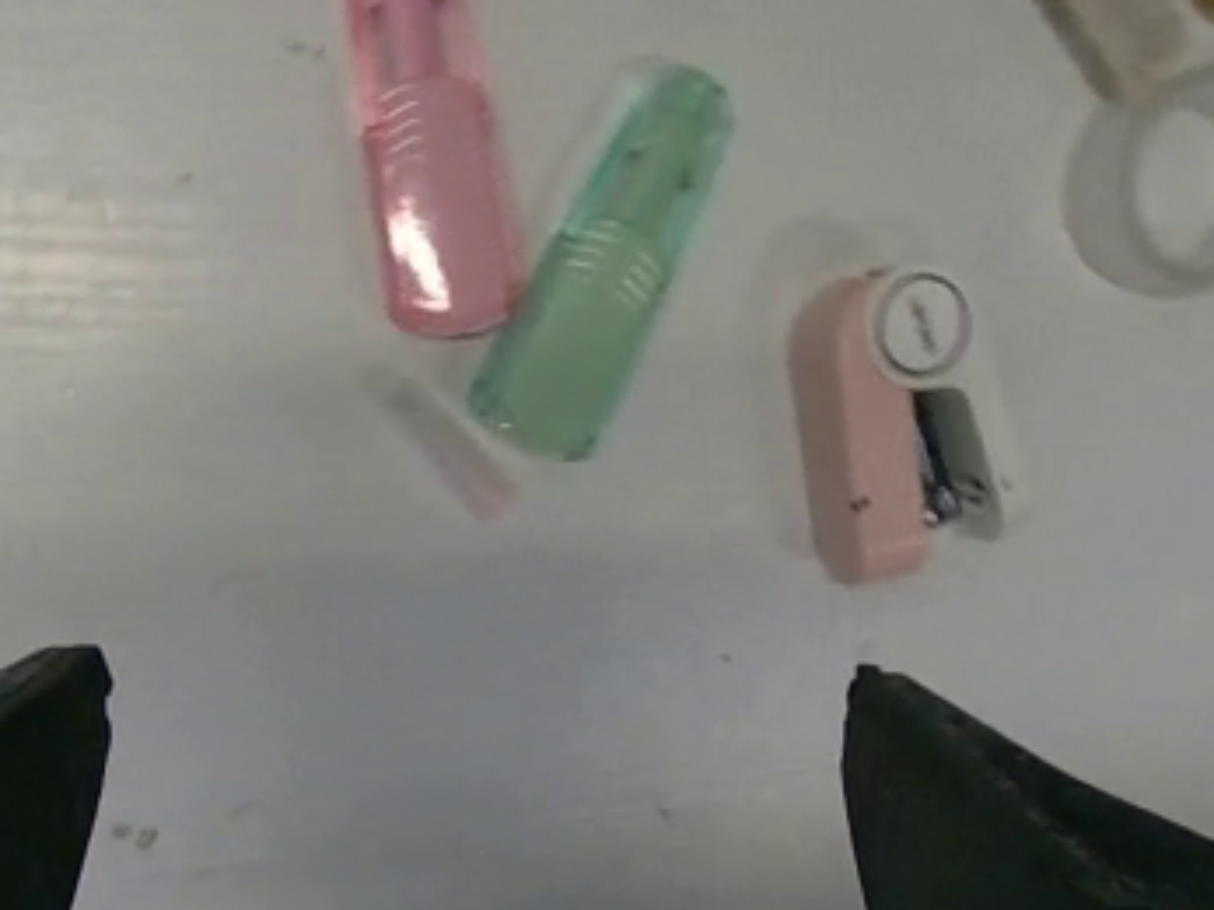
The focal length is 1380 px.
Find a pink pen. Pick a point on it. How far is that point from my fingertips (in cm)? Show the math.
Where the fingertips would meet: at (465, 695), depth ≈ 14.9 cm
Pink pen: at (456, 267), depth ≈ 26.7 cm
Forward = object depth − fingertip depth = 26.7 − 14.9 = 11.8 cm
Right of the fingertips ≈ -0.6 cm
Down from the fingertips ≈ -7.0 cm
Distance = √(forward² + right² + down²) = √(11.8² + (-0.6)² + (-7.0)²) = 13.7 cm
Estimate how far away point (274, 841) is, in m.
0.28
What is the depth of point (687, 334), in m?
0.29
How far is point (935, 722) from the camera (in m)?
0.12
